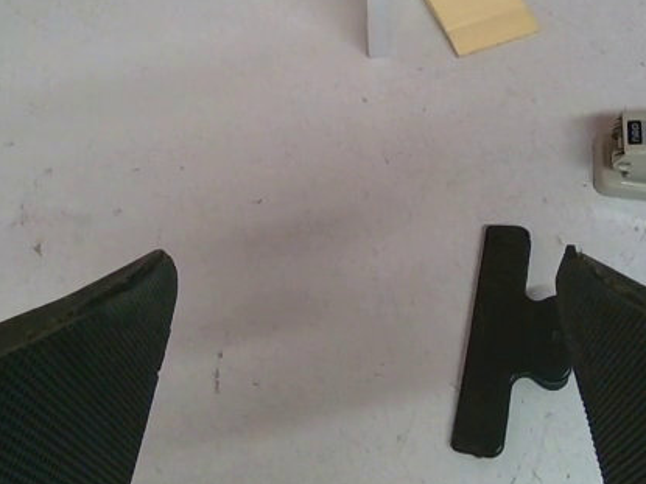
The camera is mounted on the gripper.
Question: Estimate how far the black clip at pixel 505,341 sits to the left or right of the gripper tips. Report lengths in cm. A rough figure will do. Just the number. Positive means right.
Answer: 6

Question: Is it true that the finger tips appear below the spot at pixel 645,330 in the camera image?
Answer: no

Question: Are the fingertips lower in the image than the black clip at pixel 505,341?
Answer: no

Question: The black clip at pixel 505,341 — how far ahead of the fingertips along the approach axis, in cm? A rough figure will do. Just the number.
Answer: 3

